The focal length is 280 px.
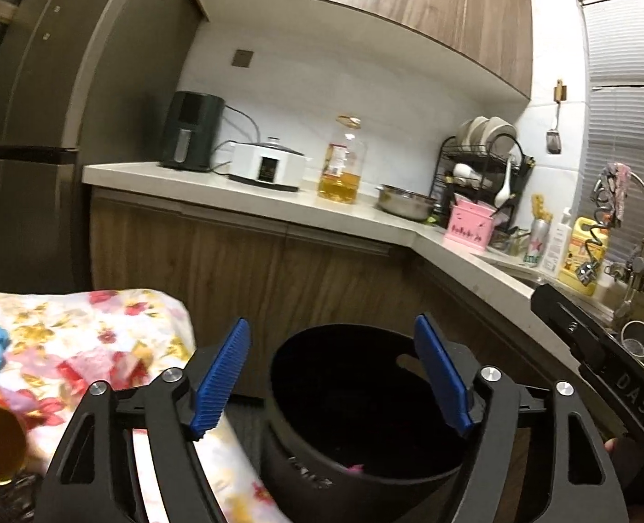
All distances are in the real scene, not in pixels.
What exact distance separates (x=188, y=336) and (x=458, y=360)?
0.37 meters

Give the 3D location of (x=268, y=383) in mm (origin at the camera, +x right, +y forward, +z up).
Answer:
(-44, 210, -100)

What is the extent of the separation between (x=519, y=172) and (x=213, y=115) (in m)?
1.25

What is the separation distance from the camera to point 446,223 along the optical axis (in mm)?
1139

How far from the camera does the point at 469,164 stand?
3.526 ft

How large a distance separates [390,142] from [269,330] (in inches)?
38.93

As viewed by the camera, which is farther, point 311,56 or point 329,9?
point 311,56

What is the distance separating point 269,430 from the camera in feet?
0.68

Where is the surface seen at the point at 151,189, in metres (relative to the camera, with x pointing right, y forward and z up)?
(-0.445, 0.616, 0.182)

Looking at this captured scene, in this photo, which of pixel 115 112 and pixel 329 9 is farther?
pixel 329 9

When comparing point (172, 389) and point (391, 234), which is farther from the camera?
point (391, 234)

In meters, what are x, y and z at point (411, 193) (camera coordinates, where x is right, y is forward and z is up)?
(0.358, 1.065, 0.270)

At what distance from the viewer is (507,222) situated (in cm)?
98.6

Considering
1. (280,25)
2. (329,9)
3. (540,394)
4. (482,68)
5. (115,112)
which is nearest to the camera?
(540,394)

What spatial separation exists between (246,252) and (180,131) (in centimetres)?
53.2

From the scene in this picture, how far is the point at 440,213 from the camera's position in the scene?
1.17m

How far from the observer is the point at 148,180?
60.7 cm

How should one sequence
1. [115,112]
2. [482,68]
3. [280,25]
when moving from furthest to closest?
[280,25] > [482,68] > [115,112]

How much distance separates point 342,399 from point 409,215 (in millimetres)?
877

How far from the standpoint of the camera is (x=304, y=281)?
0.77 metres

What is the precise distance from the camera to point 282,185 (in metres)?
0.92

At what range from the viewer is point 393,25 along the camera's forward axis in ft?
2.42

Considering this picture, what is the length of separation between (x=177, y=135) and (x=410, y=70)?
1100 millimetres
